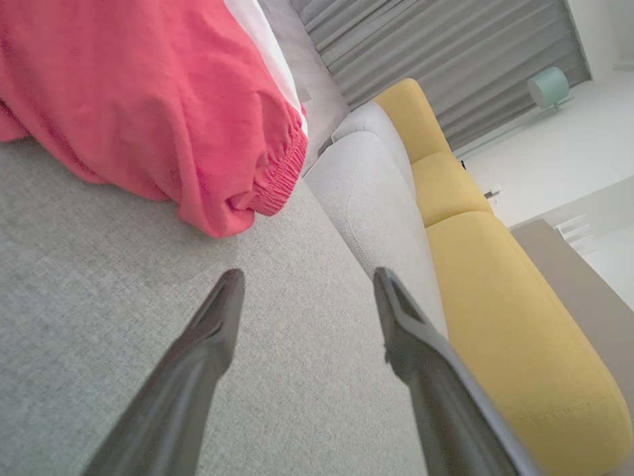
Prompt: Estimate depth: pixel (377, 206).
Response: It's roughly 81.8 cm from the lens.

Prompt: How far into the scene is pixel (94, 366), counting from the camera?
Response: Pixel (94, 366) sits about 12.7 cm away.

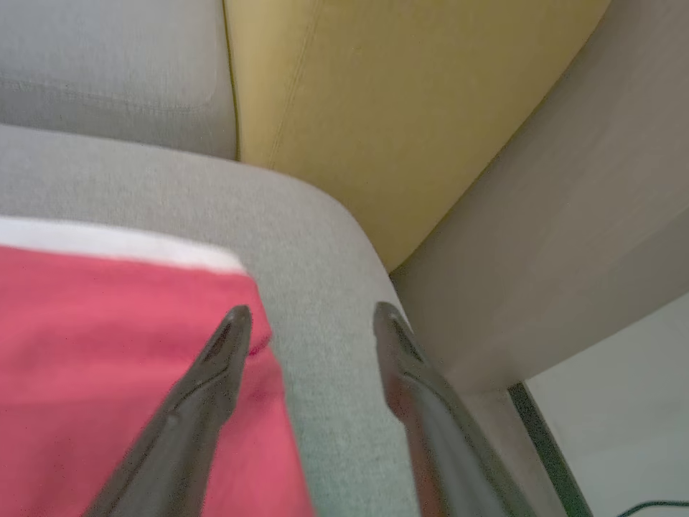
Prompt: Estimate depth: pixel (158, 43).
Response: It's roughly 43.3 cm from the lens.

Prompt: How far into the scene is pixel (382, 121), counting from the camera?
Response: Pixel (382, 121) sits about 39.0 cm away.

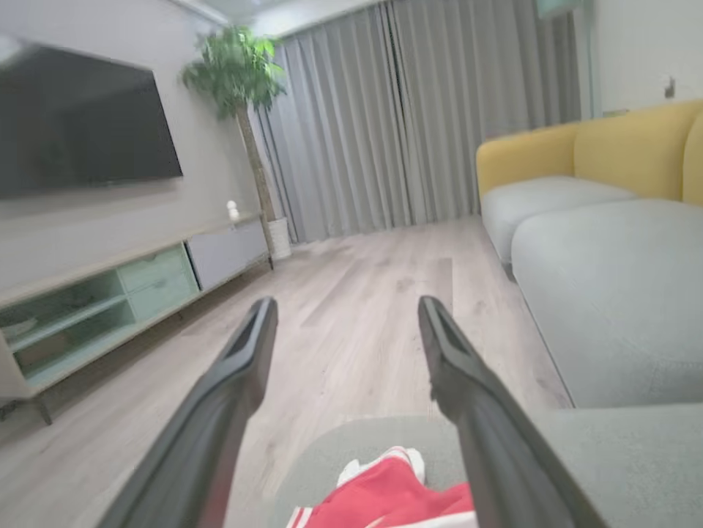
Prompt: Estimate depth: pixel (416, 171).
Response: It's roughly 360.4 cm from the lens.

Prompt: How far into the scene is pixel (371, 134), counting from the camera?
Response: Pixel (371, 134) sits about 361.6 cm away.

